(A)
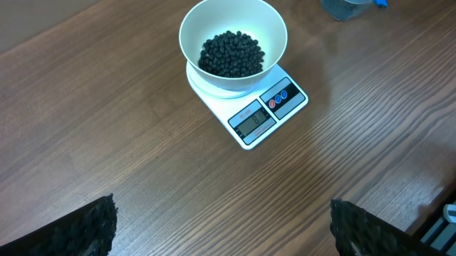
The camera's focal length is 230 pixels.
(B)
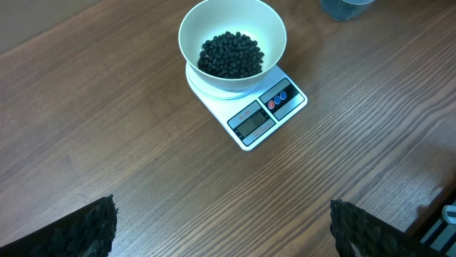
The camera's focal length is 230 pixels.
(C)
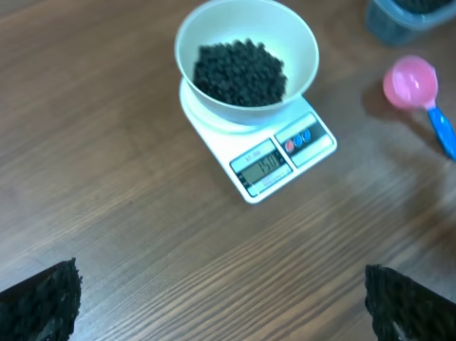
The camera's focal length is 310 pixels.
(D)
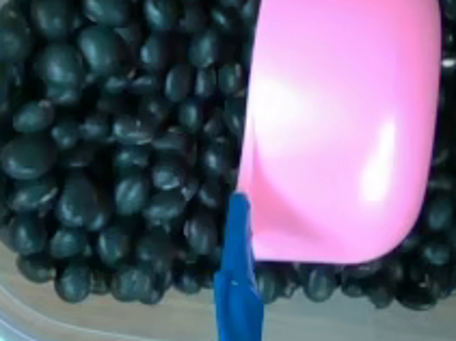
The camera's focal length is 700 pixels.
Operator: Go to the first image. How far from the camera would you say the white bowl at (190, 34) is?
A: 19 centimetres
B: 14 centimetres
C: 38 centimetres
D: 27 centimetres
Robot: C
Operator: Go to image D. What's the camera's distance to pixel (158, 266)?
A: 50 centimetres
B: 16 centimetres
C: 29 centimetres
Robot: B
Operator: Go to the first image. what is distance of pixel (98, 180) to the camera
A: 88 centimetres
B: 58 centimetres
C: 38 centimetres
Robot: C
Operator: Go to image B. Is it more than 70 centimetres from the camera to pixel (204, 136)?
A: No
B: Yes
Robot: A
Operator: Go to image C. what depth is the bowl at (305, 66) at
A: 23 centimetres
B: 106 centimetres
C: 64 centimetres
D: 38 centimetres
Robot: D
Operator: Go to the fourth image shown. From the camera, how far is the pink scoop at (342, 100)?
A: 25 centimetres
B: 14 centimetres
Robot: B
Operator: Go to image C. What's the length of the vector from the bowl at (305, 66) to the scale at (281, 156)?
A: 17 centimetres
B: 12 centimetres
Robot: B
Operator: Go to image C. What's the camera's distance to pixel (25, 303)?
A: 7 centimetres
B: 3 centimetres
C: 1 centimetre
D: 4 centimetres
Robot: A
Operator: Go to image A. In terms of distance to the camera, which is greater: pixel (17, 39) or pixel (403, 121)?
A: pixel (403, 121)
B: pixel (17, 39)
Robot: B
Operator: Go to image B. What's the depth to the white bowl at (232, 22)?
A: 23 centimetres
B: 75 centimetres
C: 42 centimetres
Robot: C
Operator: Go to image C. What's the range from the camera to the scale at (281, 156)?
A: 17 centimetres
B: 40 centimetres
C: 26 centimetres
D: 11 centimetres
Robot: B
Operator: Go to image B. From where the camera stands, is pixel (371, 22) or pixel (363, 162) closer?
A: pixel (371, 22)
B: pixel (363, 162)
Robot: B
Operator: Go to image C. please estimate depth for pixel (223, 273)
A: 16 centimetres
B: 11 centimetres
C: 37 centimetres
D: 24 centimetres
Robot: C
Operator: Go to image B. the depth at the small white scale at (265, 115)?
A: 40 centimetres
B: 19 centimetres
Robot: A
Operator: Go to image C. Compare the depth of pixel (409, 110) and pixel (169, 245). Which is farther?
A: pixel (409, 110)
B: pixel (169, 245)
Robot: A
